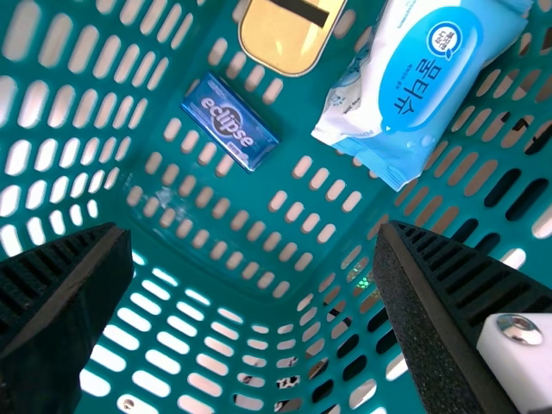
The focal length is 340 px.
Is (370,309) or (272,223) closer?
(370,309)

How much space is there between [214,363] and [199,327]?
0.107 feet

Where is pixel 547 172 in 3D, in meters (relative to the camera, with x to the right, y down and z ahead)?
(0.131, -0.014, 0.161)

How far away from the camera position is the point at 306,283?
12.60 inches

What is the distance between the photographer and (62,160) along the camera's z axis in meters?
0.212

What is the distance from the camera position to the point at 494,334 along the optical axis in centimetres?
6.1

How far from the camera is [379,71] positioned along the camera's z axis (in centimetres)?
21.9

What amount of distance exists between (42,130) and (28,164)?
0.023m

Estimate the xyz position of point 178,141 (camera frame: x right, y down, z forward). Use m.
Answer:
(-0.085, -0.052, 0.294)

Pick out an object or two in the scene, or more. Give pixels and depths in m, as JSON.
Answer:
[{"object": "blue box", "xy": [229, 122], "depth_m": 0.263}, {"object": "perforated floor", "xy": [186, 268], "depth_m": 0.318}, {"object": "gold-lidded tin", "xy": [288, 34], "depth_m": 0.217}, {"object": "wet-wipe pack", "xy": [422, 83], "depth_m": 0.216}]

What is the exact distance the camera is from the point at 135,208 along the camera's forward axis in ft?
1.031

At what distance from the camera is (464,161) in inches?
8.53

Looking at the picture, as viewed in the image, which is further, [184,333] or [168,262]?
[168,262]

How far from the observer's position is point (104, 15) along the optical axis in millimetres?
170

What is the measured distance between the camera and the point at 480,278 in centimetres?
8.2

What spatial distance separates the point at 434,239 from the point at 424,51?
15.9 centimetres

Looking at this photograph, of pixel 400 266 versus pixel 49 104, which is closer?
pixel 400 266

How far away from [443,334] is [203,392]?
8.43 inches
